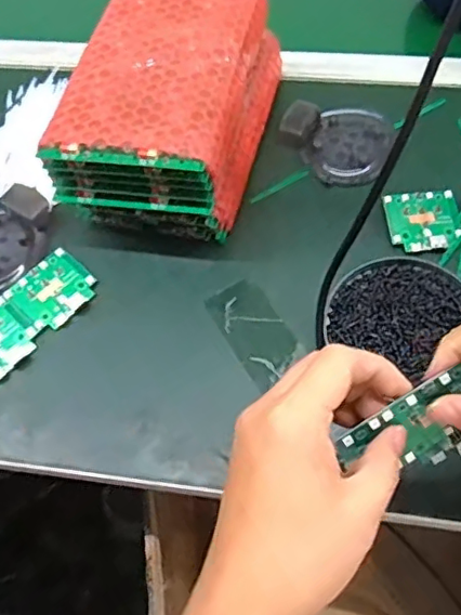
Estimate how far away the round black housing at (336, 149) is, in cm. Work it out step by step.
Edge pixels: (278, 134), (396, 134)
Actual size ≈ 10.7 cm
Apparent size = 396 - 278 = 118 px
Focal length ≈ 610 px
Distance from the camera = focal length · actual size / apparent size = 610 · 10.7 / 118 = 55.3 cm
